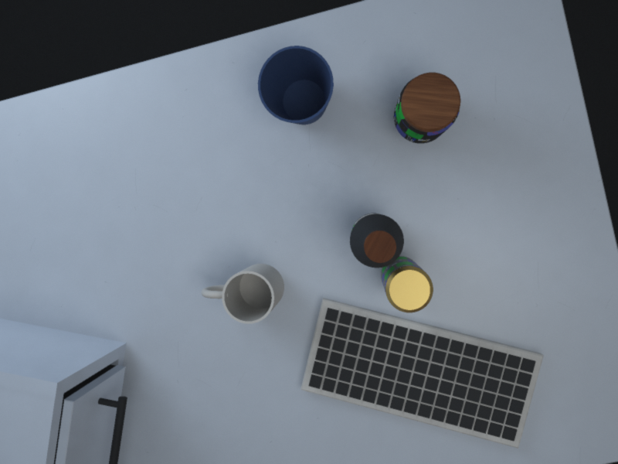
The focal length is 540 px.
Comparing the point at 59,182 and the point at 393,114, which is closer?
the point at 393,114

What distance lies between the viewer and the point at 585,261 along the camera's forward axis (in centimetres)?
70.9

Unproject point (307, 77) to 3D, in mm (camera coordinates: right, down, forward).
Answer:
(-3, -207, 720)

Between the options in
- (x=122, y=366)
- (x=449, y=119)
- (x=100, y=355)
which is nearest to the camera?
(x=449, y=119)

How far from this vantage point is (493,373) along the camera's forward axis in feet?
2.329

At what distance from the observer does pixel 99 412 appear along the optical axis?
2.268 ft

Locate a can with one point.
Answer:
(406, 285)

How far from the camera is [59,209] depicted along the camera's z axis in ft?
2.536

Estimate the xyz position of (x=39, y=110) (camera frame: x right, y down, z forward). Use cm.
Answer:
(-38.8, -17.4, 76.9)

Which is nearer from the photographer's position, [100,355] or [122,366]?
[100,355]

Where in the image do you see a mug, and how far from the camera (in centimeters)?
(249, 293), 74.9 centimeters

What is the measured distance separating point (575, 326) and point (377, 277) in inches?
10.65

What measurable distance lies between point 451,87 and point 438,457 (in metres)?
0.492

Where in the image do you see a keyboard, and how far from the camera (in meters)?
(422, 372), 0.718 meters

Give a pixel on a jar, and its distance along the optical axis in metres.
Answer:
[426, 107], 0.617 metres

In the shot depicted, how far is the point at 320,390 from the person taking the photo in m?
0.735

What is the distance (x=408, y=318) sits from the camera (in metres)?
0.734

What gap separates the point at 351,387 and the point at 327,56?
0.452m

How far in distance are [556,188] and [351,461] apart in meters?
0.465

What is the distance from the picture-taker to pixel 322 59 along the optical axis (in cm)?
62.9

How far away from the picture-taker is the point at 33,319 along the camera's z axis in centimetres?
78.4
